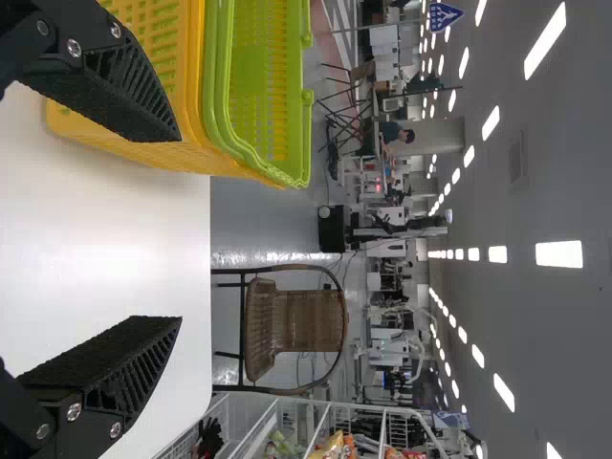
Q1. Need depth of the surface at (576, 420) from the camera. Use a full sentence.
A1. The distance between the lens and the surface at (576, 420) is 389 cm.

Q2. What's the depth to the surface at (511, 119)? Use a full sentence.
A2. Relative to the camera, the surface at (511, 119) sits at a depth of 538 cm.

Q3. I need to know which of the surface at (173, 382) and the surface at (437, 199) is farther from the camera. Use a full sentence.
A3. Of the pair the surface at (173, 382) and the surface at (437, 199), the one farther out is the surface at (437, 199).

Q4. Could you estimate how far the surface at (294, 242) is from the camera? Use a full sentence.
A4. The distance between the lens and the surface at (294, 242) is 365 cm.

